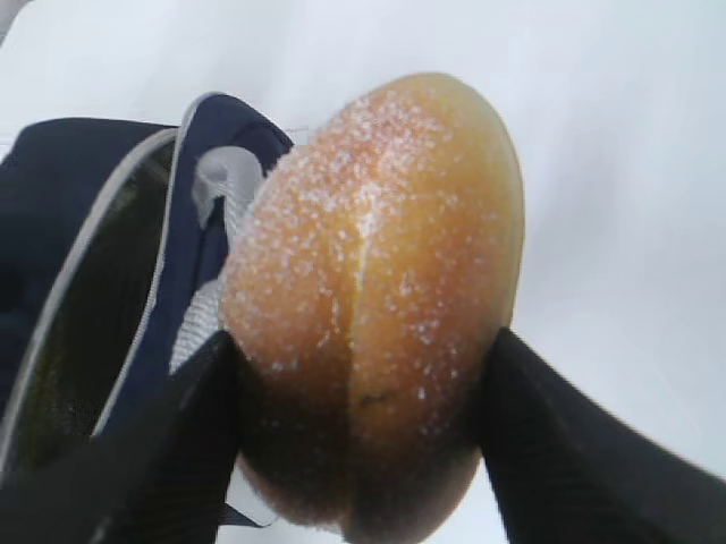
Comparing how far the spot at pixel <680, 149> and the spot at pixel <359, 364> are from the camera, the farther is the spot at pixel <680, 149>.
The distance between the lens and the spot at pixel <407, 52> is 48.4cm.
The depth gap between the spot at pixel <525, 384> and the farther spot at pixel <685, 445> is 23.1cm.
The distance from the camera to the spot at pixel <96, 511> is 6.1cm.
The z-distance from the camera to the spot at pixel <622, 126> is 39.3cm.
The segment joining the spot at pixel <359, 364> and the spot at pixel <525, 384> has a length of 2.8cm.
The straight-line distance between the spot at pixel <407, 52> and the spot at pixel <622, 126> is 18.9cm.
